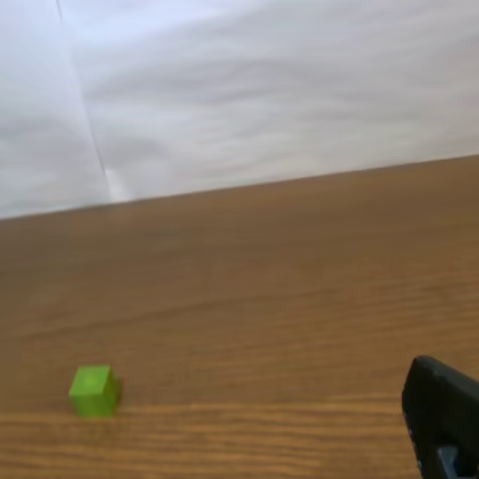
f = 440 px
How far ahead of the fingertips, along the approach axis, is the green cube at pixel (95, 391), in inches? 5.1 in
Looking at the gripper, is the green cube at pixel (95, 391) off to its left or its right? left
